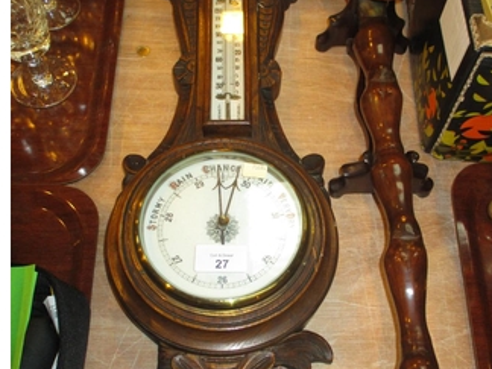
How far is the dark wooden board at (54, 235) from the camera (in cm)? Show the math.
Opposite edges: (75, 187), (76, 288)
Physical span: about 11.2 cm
Apparent span = sqrt((76 - 75)^2 + (288 - 187)^2) = 101 px
Focal length: about 640 px
Depth = focal length * physical span / apparent span = 640 * 11.2 / 101 = 71.0 cm
